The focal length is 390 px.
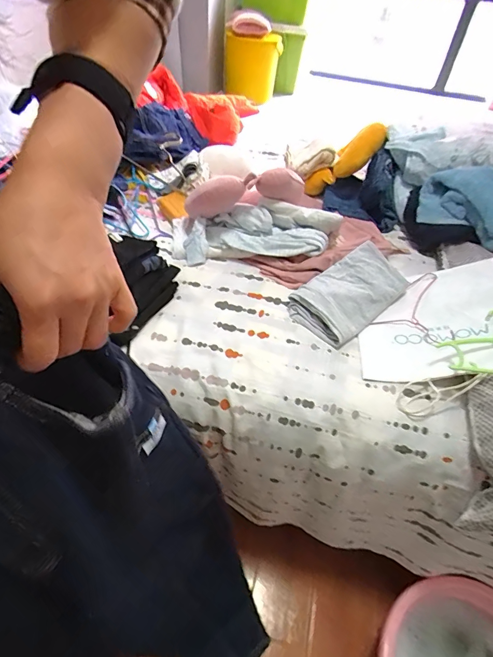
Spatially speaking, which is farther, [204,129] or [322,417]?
[204,129]

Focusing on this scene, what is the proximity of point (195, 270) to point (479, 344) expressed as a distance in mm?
624

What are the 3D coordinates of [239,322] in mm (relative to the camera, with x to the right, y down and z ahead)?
(-14, -12, 795)

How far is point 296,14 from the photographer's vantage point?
5.830ft

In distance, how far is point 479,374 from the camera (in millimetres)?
680

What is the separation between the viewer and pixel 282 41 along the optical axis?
1.79 m

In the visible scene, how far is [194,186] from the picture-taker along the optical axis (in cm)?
112.7

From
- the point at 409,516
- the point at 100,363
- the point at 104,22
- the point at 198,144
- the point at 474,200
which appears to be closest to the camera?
the point at 104,22

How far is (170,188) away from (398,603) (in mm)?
1203

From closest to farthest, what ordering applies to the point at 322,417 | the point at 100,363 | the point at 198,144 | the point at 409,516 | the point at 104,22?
the point at 104,22, the point at 100,363, the point at 322,417, the point at 409,516, the point at 198,144

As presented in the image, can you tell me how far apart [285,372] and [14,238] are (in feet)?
1.85

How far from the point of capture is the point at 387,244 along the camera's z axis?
1021 millimetres

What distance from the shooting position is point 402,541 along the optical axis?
0.86 meters

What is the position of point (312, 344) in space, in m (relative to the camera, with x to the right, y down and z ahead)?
(0.132, 0.032, 0.767)

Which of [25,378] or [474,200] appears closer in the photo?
[25,378]

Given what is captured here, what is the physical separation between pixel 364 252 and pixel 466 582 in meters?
0.81

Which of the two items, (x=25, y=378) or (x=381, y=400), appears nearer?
(x=25, y=378)

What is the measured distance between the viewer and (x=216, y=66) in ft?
6.34

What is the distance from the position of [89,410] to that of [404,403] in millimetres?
566

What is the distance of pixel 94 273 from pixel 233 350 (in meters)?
0.52

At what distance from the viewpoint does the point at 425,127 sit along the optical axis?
53.61 inches

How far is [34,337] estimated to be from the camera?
22.6 cm

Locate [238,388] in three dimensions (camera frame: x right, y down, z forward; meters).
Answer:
(-0.014, 0.109, 0.702)
